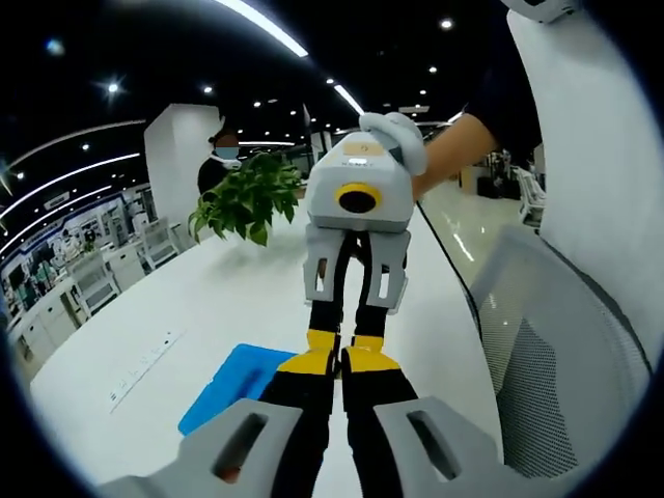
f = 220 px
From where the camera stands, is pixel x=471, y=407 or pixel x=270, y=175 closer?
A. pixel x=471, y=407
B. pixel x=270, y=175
A.
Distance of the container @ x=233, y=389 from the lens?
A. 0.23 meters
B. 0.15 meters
A.
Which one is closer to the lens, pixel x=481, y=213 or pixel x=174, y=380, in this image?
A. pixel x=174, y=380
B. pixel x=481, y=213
A.
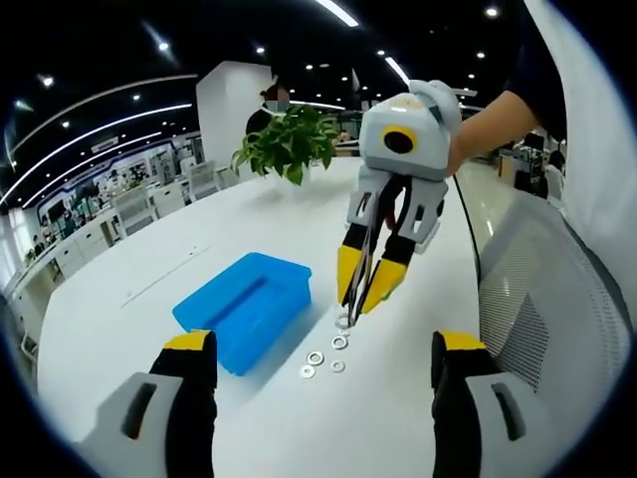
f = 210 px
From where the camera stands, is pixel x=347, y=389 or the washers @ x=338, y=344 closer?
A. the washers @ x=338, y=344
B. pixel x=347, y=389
B.
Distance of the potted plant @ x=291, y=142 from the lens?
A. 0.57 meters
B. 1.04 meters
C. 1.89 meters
A.
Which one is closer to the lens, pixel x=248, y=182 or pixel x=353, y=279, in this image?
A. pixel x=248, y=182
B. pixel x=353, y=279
B.
